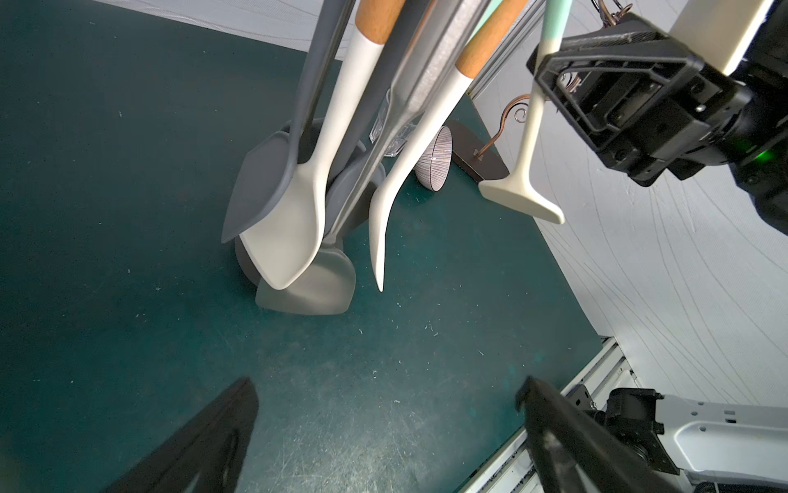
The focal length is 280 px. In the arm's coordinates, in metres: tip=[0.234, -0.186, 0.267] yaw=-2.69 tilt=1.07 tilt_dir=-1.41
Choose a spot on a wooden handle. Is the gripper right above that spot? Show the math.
Wooden handle: pixel (379, 21)
Spot straight below the gripper: (276, 405)
Error right in the picture ≈ -0.029 m (measured in the arm's xy plane; from this camera angle, the point appears right of the landing spot)
Error up in the picture ≈ 0.117 m
Picture right, in the arm's axes = (cos(yaw), sin(yaw)) = (cos(-2.69), sin(-2.69)) = (-0.900, -0.436)
Picture up, in the arm's axes = (-sin(yaw), cos(yaw)) = (0.436, -0.900)
Move = error right * picture right + error up * picture up = -0.029 * (-0.900, -0.436) + 0.117 * (0.436, -0.900) = (0.077, -0.093) m
Target = tip + move = (0.234, -0.186) + (0.077, -0.093) = (0.311, -0.279) m
Distance to move = sqrt(0.077^2 + (-0.093)^2) = 0.121 m
Lined up (within 0.02 m)? 0.121 >= 0.02, so no
